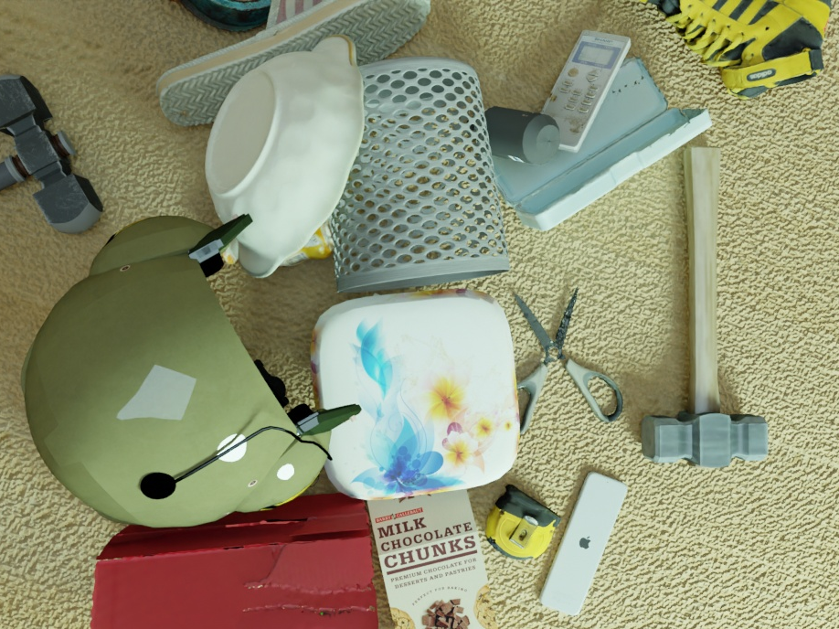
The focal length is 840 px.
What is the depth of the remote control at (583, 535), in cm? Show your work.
Edges: (609, 476), (557, 611)
Real size parallel to the image plane ≈ 14.8 cm
Size in pixels = √((609 - 557)² + (611 - 476)²) = 145 px
Depth = focal length · real size / size in pixels = 840 · 14.8 / 145 = 85.7 cm
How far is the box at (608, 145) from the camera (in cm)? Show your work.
Edges: (530, 227), (702, 108)
Real size parallel to the image plane ≈ 20.4 cm
Size in pixels = √((702 - 530)² + (227 - 108)²) = 209 px
Depth = focal length · real size / size in pixels = 840 · 20.4 / 209 = 82.0 cm
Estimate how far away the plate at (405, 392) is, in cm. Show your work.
Edges: (414, 293), (414, 496)
Real size parallel to the image plane ≈ 18.4 cm
Size in pixels = 496 - 293 = 203 px
Depth = focal length · real size / size in pixels = 840 · 18.4 / 203 = 76.1 cm
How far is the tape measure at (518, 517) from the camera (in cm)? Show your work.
Edges: (492, 509), (549, 545)
Real size parallel to the image plane ≈ 6.7 cm
Size in pixels = √((549 - 492)² + (545 - 509)²) = 67 px
Depth = focal length · real size / size in pixels = 840 · 6.7 / 67 = 84.0 cm
